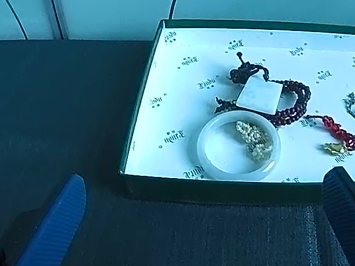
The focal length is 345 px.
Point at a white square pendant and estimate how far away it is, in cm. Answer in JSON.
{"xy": [261, 98], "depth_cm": 30.7}
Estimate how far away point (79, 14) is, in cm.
44.4
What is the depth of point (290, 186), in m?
0.228
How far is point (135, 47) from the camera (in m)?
0.413
